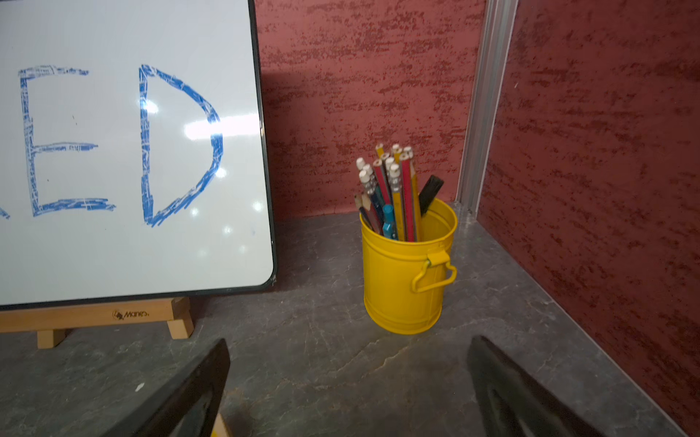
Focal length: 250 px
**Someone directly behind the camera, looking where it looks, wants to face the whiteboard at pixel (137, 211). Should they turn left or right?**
Left.

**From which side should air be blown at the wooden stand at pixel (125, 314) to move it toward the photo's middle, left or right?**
Left.

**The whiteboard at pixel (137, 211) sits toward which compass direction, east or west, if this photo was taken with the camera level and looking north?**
West.

